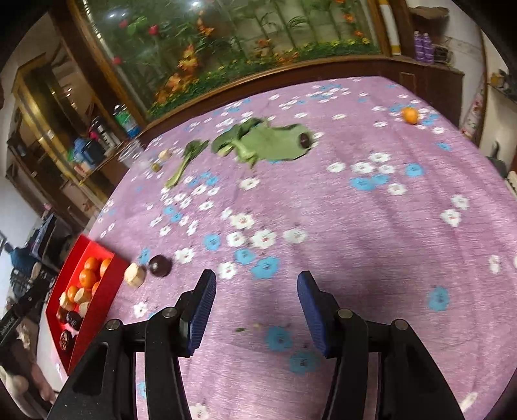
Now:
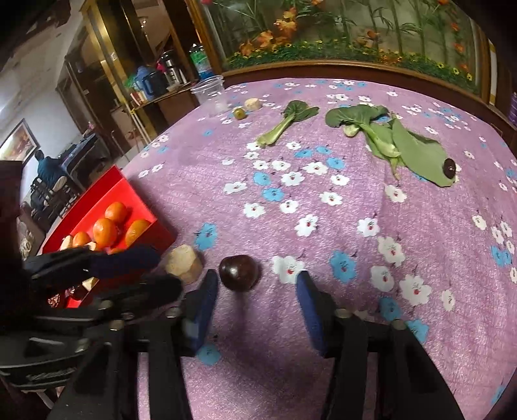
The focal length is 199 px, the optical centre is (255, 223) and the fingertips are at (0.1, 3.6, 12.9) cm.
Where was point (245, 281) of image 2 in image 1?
[161, 268]
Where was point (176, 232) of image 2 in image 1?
[129, 260]
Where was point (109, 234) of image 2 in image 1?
[90, 279]
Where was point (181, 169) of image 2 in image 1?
[126, 222]
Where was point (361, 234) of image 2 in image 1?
[222, 219]
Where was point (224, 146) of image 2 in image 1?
[149, 196]
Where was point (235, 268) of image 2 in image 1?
[156, 264]
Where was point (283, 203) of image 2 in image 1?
[180, 220]
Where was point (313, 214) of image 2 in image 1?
[195, 219]
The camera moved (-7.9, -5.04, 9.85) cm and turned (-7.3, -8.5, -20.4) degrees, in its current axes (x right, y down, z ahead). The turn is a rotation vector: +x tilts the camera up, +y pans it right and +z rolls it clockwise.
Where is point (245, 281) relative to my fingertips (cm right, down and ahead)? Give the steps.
In image 1: (161, 268)
Lens distortion: significant, but it mostly cancels in the depth
With the camera's turn undone = (161, 268) rotated by (7.3, 8.5, 20.4) degrees = (191, 213)
Disparity in y = 213 - 281 = -68 px
Pixels from centre = 213 - 223 = -10 px
Depth = (focal length * move down - pixels from centre * move ahead) / disparity = (199 * (-5.04) - (-10) * 9.85) / (-68) = (-1002.96 - (-98.5)) / (-68) = -904.46 / (-68) = 13.3 cm
Right of the camera: about -0.7 cm
Down from the camera: about 4.1 cm
Offset = (right, down, depth) - fingertips = (-0.7, 4.1, 13.3) - (0.1, 3.6, 12.9) = (-0.8, 0.5, 0.4) cm
Would the fingertips close on that exact spot? yes
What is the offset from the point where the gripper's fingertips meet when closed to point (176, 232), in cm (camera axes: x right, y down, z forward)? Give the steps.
In image 1: (129, 260)
Lens distortion: significant, but it mostly cancels in the depth
With the camera's turn undone = (129, 260) rotated by (7.3, 8.5, 20.4) degrees = (167, 195)
Disparity in y = 195 - 232 = -37 px
Pixels from centre = 195 - 223 = -28 px
Depth = (focal length * move down - pixels from centre * move ahead) / disparity = (199 * (-5.04) - (-28) * 9.85) / (-37) = (-1002.96 - (-275.8)) / (-37) = -727.16 / (-37) = 19.7 cm
Right of the camera: about -8.2 cm
Down from the camera: about 0.9 cm
Offset = (right, down, depth) - fingertips = (-8.2, 0.9, 19.7) - (0.1, 3.6, 12.9) = (-8.3, -2.7, 6.8) cm
Would the fingertips close on that exact spot? no
